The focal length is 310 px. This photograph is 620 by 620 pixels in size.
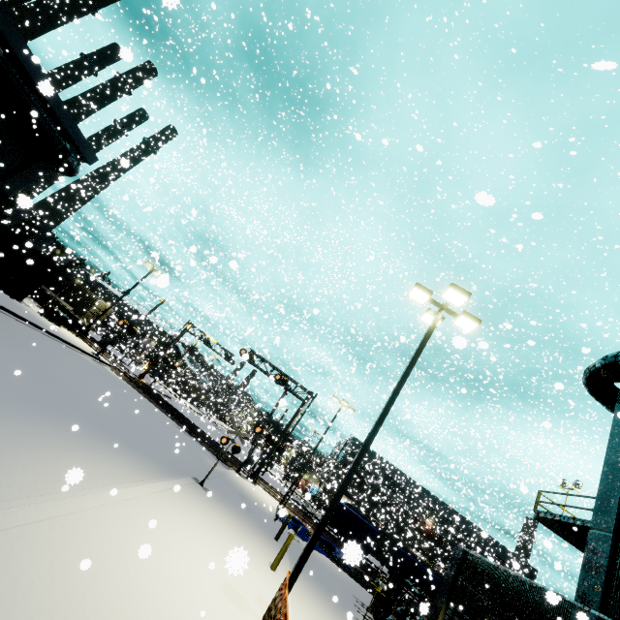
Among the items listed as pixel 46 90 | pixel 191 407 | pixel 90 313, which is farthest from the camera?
pixel 191 407

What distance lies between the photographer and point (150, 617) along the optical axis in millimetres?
4688

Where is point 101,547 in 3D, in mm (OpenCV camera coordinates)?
(-3575, 4073, 5309)

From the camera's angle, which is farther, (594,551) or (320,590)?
(320,590)

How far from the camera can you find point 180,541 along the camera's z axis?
7.58 m

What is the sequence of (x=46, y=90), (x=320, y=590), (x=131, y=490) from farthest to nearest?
1. (x=320, y=590)
2. (x=131, y=490)
3. (x=46, y=90)

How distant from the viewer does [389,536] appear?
3491 centimetres

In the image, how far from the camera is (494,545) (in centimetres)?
5978

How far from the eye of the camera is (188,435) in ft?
85.9

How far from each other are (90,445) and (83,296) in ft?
95.1

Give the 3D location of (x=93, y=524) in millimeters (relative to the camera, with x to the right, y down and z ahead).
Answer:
(-4008, 3972, 5738)

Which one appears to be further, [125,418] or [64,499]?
[125,418]

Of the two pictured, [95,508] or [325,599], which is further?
[325,599]

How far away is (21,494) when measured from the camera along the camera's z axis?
559 cm

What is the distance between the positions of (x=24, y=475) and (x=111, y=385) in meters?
18.1

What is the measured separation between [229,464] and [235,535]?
17323 millimetres

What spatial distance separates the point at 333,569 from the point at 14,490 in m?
18.9

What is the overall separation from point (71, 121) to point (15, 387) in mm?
17790

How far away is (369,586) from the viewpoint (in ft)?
67.4

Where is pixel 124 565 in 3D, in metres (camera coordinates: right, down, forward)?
(-3.20, 4.40, 5.34)

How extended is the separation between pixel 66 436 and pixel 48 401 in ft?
7.92

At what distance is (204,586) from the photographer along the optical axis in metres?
6.54

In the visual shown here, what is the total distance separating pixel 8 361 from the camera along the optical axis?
11.3m
